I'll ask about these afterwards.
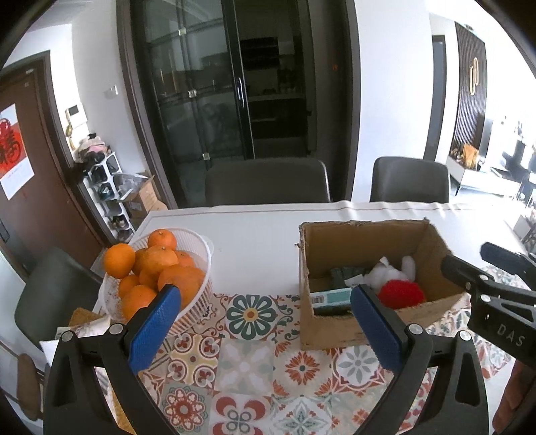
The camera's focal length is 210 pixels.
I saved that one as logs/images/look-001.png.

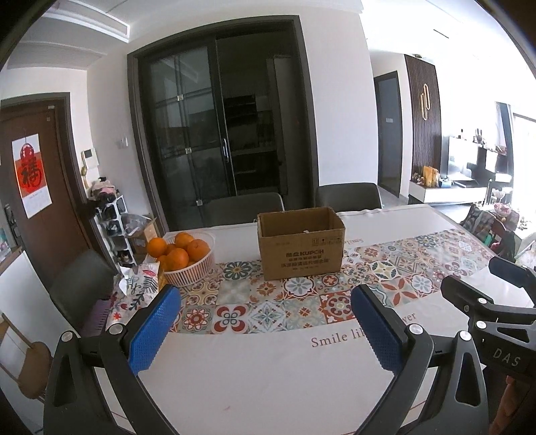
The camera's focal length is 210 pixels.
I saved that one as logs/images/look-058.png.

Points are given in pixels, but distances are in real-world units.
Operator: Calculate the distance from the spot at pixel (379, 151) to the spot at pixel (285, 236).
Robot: Approximately 4127mm.
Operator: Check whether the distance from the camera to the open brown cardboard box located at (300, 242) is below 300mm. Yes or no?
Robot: No.
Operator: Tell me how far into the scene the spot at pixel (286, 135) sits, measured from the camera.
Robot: Approximately 1753mm.
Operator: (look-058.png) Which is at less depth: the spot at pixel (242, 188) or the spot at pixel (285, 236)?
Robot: The spot at pixel (285, 236).
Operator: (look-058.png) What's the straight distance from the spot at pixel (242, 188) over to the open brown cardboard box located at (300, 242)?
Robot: Approximately 2636mm.
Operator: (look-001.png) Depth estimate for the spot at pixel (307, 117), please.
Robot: Approximately 1370mm.
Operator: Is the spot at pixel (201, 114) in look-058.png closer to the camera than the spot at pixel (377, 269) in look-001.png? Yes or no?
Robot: No.
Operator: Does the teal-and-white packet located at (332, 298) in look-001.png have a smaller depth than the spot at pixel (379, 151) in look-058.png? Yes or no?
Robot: Yes.
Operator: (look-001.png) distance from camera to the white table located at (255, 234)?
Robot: Approximately 520mm.
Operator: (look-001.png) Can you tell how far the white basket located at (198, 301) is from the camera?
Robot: Approximately 323mm.
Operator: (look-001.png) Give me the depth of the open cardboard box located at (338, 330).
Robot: Approximately 214mm.
